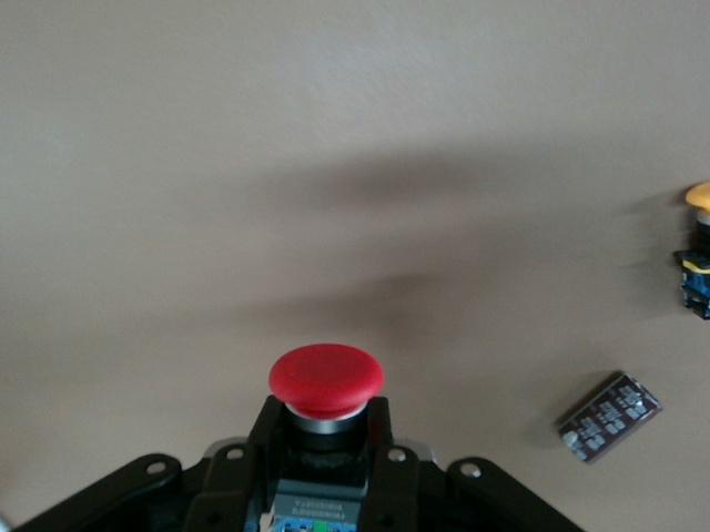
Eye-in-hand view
- will need to grip the red-capped button at (326, 381), how wide is it
[mm]
- 38 millimeters
